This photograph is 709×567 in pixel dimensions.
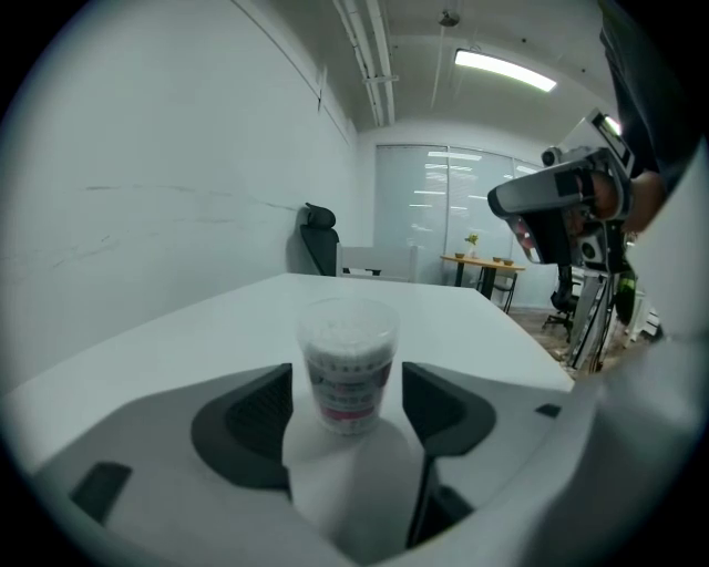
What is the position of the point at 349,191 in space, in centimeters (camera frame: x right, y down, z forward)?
(-6.2, -122.4, 204.1)

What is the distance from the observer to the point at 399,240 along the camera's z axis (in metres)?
2.522

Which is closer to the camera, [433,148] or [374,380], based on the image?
[374,380]

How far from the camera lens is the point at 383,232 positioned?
255.2 cm

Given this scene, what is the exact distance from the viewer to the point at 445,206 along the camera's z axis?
2.207 meters

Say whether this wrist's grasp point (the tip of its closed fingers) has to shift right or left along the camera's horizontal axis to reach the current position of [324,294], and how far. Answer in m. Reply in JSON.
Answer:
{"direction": "left", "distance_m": 0.076}

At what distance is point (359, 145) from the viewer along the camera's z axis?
7.439 ft

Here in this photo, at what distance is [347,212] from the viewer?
2022 millimetres

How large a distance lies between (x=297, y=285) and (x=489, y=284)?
1.959 metres

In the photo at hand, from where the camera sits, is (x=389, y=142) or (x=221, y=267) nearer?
(x=221, y=267)

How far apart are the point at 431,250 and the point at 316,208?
1.973 m

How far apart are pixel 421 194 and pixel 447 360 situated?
2711 mm

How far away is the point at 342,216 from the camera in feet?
6.191

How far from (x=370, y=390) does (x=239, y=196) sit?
2.724 ft

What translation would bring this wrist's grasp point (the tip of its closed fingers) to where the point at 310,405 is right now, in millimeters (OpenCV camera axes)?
(-42, 44, 3)

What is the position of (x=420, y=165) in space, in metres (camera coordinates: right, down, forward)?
(1.016, -1.813, 2.152)

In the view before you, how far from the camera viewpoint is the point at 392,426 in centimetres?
9.5

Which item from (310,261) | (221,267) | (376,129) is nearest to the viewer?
(221,267)

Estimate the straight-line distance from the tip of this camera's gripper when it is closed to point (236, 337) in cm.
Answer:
18.5

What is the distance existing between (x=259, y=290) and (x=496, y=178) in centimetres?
330.2

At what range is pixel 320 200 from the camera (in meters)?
1.321

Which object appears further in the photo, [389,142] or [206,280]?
[389,142]

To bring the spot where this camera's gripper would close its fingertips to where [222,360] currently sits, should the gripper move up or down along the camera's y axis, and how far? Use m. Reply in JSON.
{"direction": "down", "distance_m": 0.032}

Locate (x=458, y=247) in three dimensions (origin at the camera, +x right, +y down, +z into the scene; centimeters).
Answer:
(159.2, -55.1, 229.2)

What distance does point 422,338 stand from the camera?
0.204 meters

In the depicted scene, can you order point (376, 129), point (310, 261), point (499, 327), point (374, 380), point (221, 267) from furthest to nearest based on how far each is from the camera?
point (376, 129)
point (310, 261)
point (221, 267)
point (499, 327)
point (374, 380)

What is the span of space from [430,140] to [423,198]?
98.7 cm
